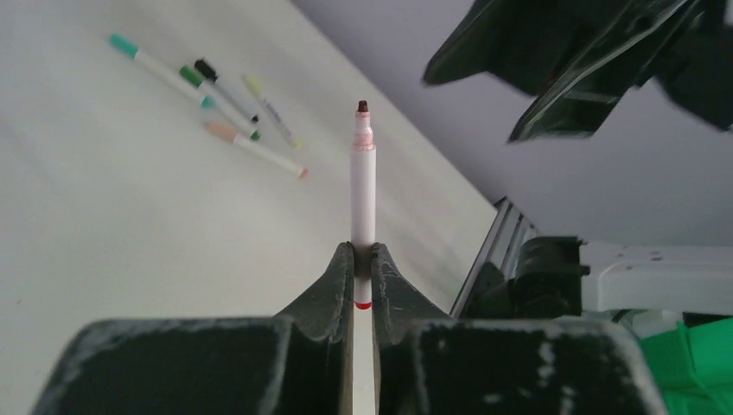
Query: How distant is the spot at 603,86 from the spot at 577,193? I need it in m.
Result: About 0.529 m
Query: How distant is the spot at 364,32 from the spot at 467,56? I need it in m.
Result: About 0.559 m
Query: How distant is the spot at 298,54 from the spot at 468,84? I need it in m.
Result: About 0.303 m
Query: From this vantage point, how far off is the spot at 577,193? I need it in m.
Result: About 0.671 m
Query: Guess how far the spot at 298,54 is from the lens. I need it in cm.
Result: About 61.5 cm
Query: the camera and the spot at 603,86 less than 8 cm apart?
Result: No
